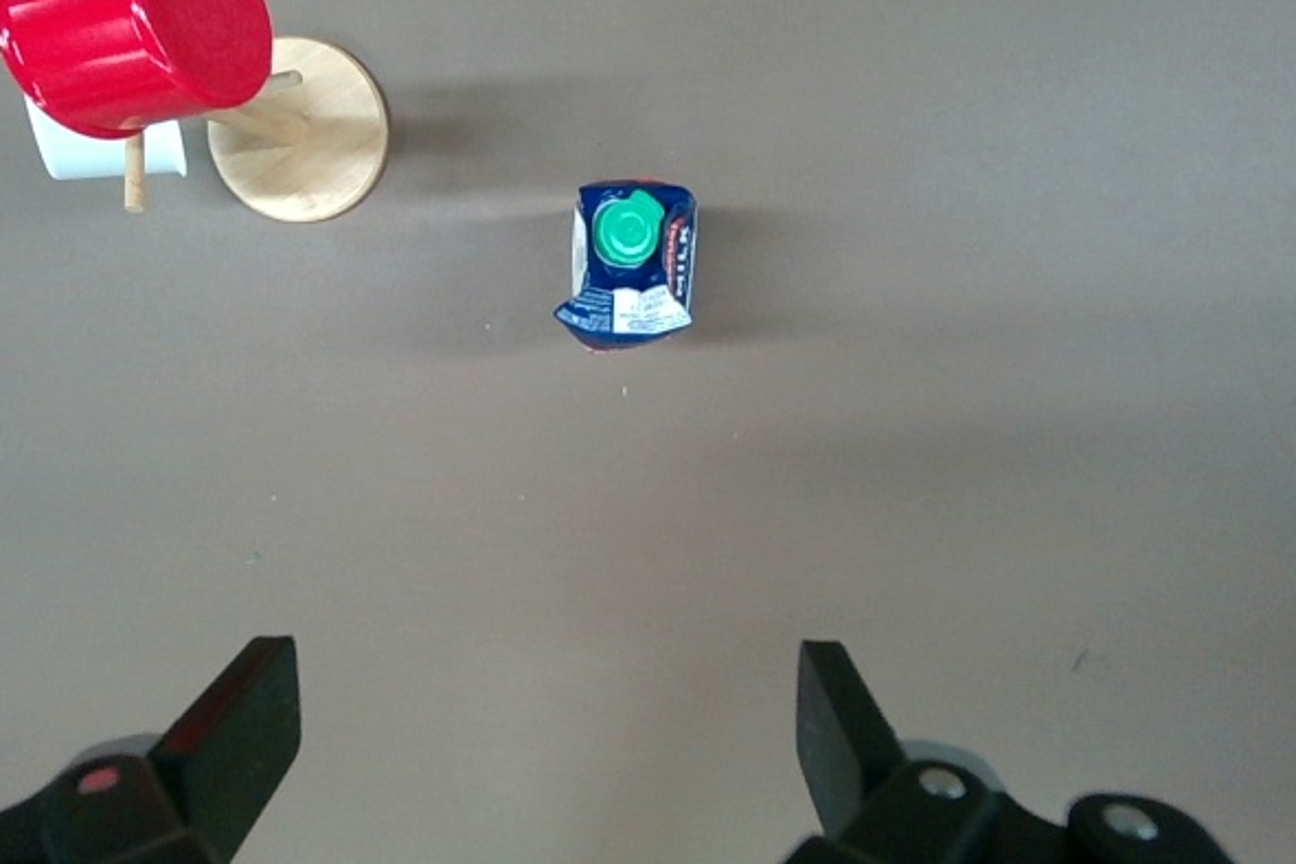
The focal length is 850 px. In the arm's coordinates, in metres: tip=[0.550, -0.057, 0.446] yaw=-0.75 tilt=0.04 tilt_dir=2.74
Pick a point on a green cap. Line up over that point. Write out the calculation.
Green cap: pixel (630, 220)
Spot straight below the gripper: (613, 393)
Gap right in the image ≈ 0.016 m
Gap up in the image ≈ 0.108 m
Image right, in the arm's axes = (cos(yaw), sin(yaw)) = (cos(-0.75), sin(-0.75)) = (0.732, -0.682)
Image up, in the arm's axes = (-sin(yaw), cos(yaw)) = (0.682, 0.732)
Move = gap right · image right + gap up · image up = 0.016 · (0.732, -0.682) + 0.108 · (0.682, 0.732) = (0.085, 0.068) m
Goal = tip + move = (0.550, -0.057) + (0.085, 0.068) = (0.635, 0.011) m
Length of the move = √(0.085² + 0.068²) = 0.109 m
Lined up before moving (within 0.02 m)? 0.109 ≥ 0.02, so no
